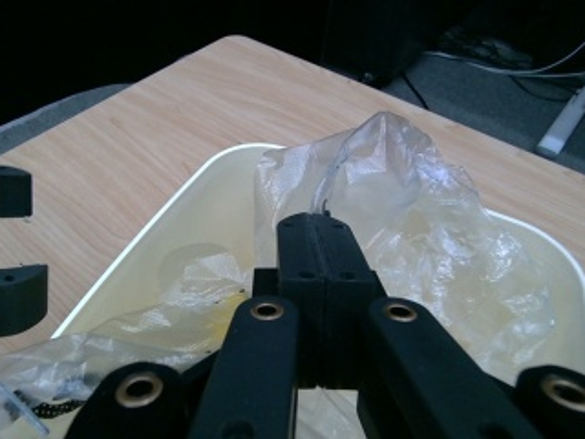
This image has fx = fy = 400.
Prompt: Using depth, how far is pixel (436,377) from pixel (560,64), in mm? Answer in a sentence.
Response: The distance of pixel (436,377) from pixel (560,64) is about 2068 mm.

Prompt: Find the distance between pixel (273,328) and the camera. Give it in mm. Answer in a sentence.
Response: The estimated depth of pixel (273,328) from the camera is 66 mm.

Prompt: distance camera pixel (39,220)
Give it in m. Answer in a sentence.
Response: Pixel (39,220) sits 0.333 m from the camera.

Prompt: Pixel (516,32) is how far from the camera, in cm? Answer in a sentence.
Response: Pixel (516,32) appears at a camera distance of 180.1 cm.

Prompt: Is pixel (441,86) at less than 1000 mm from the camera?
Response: No

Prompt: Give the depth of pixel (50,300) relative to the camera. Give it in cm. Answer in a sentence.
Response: In camera coordinates, pixel (50,300) has a depth of 28.6 cm.

